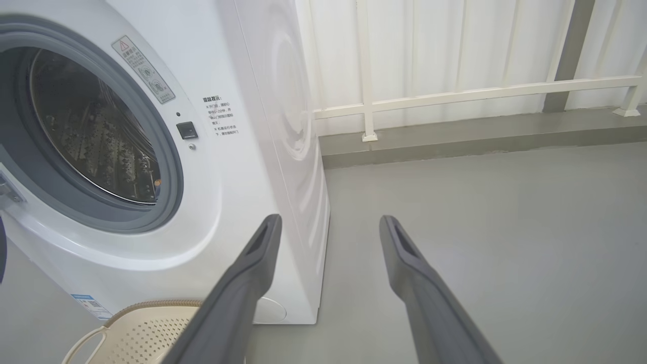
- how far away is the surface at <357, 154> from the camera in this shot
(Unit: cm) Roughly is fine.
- Somewhere near 117 cm.
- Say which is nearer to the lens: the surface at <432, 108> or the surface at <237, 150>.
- The surface at <237, 150> is nearer.
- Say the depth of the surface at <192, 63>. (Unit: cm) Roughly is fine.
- Somewhere near 27 cm.
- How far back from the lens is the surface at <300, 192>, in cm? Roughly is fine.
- Depth: 50 cm.
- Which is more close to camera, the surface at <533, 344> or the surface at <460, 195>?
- The surface at <533, 344> is closer to the camera.
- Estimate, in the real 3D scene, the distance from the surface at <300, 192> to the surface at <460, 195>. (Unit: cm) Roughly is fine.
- About 65 cm.
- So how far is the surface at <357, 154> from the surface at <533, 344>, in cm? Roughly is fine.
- It's about 90 cm.
